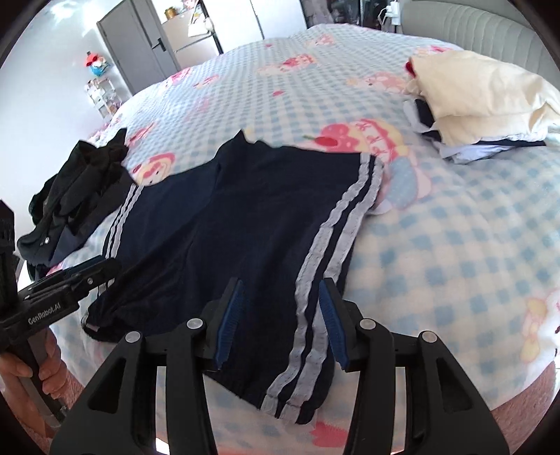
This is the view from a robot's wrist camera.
The camera is separated from the bed seen at (438, 224) by 0.140 metres.
The camera is separated from point (393, 188) by 0.188 metres.
The camera is separated from point (195, 153) by 0.343 metres.
The camera is separated from point (272, 286) by 0.153 metres.
The camera is separated from point (276, 62) by 0.617 metres.
The camera is separated from point (272, 92) by 0.441 metres.
